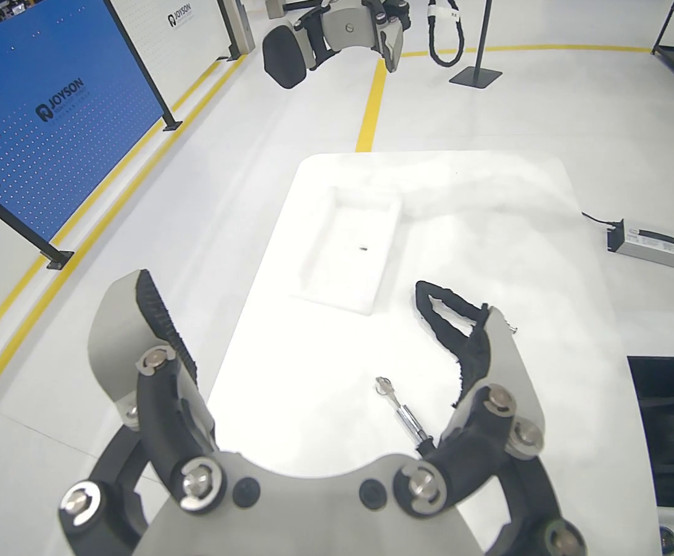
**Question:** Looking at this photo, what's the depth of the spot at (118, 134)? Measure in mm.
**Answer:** 1973

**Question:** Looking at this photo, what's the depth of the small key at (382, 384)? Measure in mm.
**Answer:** 422

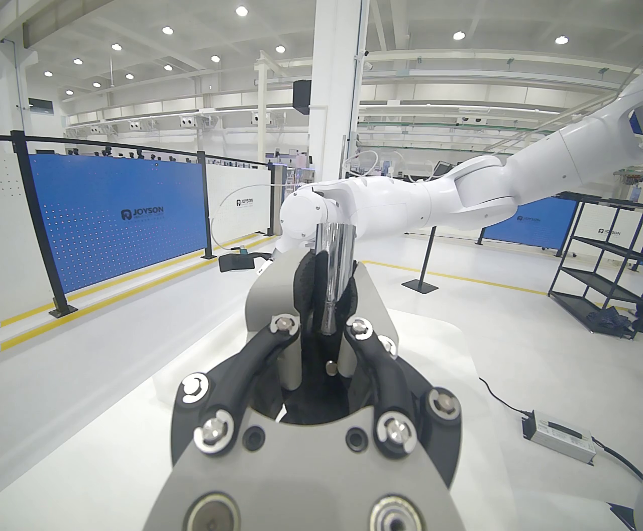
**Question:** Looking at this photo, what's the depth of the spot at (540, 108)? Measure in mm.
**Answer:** 4667

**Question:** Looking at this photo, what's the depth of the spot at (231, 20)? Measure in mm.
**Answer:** 4481

